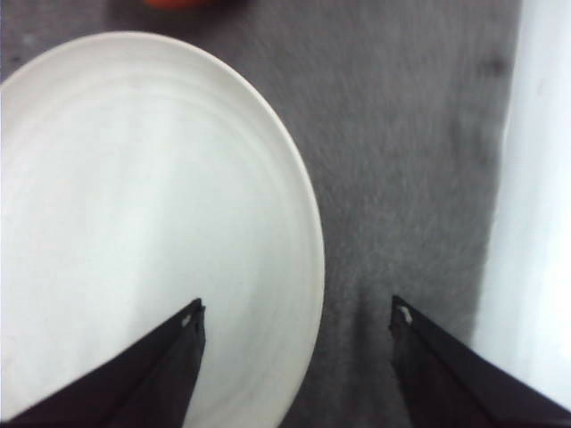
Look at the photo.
[request] From where the camera stands, is the surface at x=135, y=159 or the surface at x=381, y=201 closer?
[reply] The surface at x=381, y=201.
[request] Given the surface at x=17, y=309 and the surface at x=375, y=333, return the one closer to the camera.
[reply] The surface at x=375, y=333.
[request] please estimate depth for the surface at x=324, y=35
[reply] 7.1 inches.
[request] How much distance separates the camera from the surface at x=29, y=213?
[reply] 8.7 inches.
[request] Tell me the distance from the camera to the surface at x=70, y=101.
[reply] 8.2 inches.
[request] How far is it from the surface at x=381, y=201 over to the surface at x=135, y=159?
[reply] 4.9 inches.
